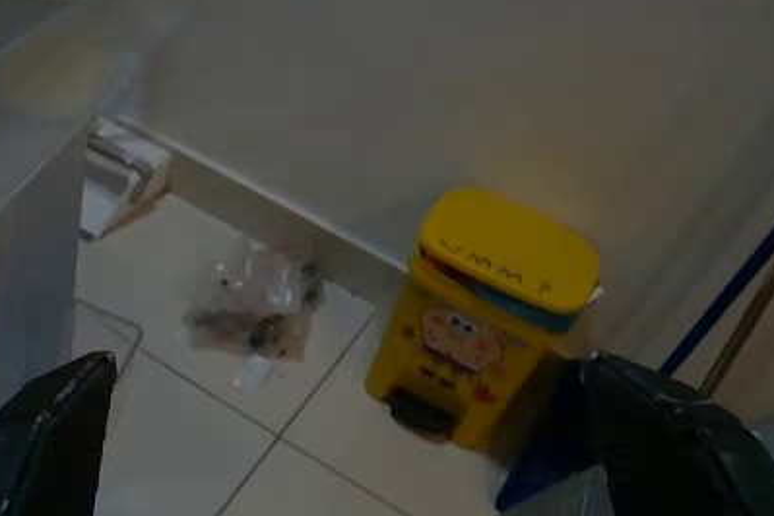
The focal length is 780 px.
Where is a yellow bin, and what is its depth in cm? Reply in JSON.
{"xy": [503, 276], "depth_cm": 95.5}
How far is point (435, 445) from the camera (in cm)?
112.7
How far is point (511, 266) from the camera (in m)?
0.969
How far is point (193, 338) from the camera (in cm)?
117.3
